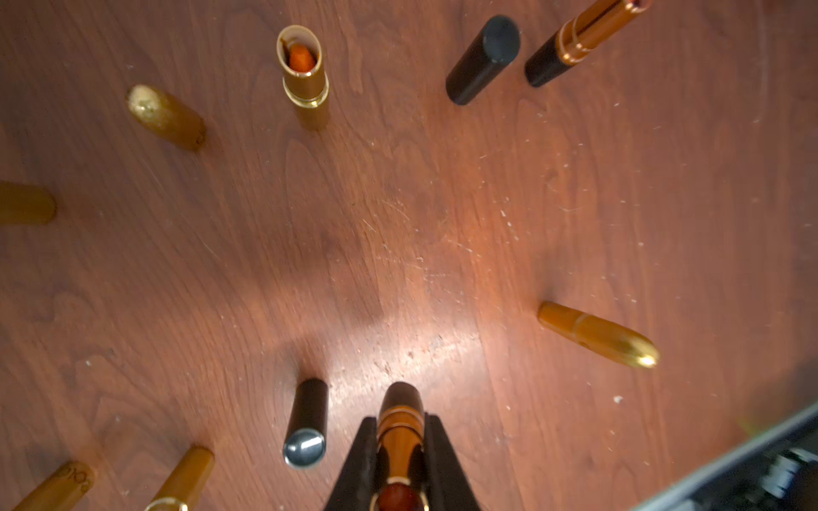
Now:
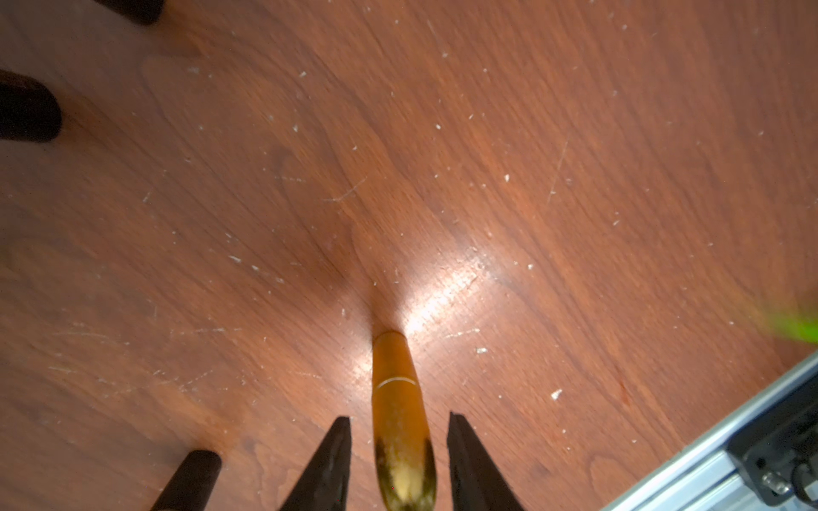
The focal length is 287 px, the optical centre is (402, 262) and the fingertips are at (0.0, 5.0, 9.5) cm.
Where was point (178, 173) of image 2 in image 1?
[504, 154]
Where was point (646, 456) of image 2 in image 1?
[649, 481]
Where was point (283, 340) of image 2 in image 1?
[497, 277]
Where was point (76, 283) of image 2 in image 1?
[417, 179]
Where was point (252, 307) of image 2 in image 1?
[494, 246]
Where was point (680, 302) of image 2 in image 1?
[693, 365]
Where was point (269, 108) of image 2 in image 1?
[560, 149]
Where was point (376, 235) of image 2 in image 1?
[573, 240]
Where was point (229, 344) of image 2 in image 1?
[468, 262]
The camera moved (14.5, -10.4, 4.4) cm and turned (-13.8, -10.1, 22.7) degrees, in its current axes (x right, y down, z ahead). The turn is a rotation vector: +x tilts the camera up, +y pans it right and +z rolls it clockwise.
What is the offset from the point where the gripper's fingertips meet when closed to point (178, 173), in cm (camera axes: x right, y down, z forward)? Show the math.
Same point in image 1: (504, 154)
Lens distortion: small
Corrected for the turn = (504, 154) rotated by (13.8, 10.1, -22.7) degrees = (507, 2)
Disparity in x = 507 − 178 = 329 px
Pixels from centre = 507 − 402 = 105 px
Depth = (focal length × move right − pixels from centre × move ahead) ÷ disparity = (287 × 14.5 − 105 × 4.4) ÷ 329 = (4161.5 − 462) ÷ 329 = 3699.5 ÷ 329 = 11.2 cm
Right of the camera ≈ -8.8 cm
Down from the camera ≈ -3.3 cm
Offset = (right, down, depth) − fingertips = (-8.8, -3.3, 11.2) − (0.0, 5.0, 9.5) = (-8.8, -8.3, 1.7) cm
Between the fingers? no
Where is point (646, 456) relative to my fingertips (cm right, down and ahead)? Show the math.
Same point in image 1: (649, 481)
Lens distortion: small
Corrected for the turn = (649, 481) rotated by (13.8, 10.1, -22.7) degrees = (779, 296)
Disparity in y = 296 − 456 = -160 px
Pixels from centre = 296 − 262 = 34 px
Depth = (focal length × move down − pixels from centre × move ahead) ÷ disparity = (287 × (-10.4) − 34 × 4.4) ÷ (-160) = (-2984.8 − 149.6) ÷ (-160) = -3134.4 ÷ (-160) = 19.6 cm
Right of the camera ≈ 16.7 cm
Down from the camera ≈ 12.4 cm
Offset = (right, down, depth) − fingertips = (16.7, 12.4, 19.6) − (0.0, 5.0, 9.5) = (16.7, 7.4, 10.1) cm
Between the fingers? no
